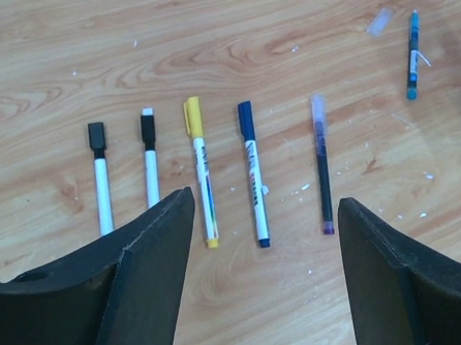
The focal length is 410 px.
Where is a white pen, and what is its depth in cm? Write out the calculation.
Location: (246, 125)
Endpoints: (243, 103), (265, 247)
Span in pixels = √((265 - 243)² + (247 - 103)²) = 146 px
Actual span ≈ 13.7 cm
Depth = focal length · actual span / span in pixels = 410 · 13.7 / 146 = 38.5 cm
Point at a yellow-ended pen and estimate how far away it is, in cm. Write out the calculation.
Location: (191, 107)
Endpoints: (190, 97), (212, 247)
Span in pixels = √((212 - 190)² + (247 - 97)²) = 152 px
Actual span ≈ 14.0 cm
Depth = focal length · actual span / span in pixels = 410 · 14.0 / 152 = 37.8 cm
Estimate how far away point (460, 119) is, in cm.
45.3
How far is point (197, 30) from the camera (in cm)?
41.9
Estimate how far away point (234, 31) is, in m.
0.43
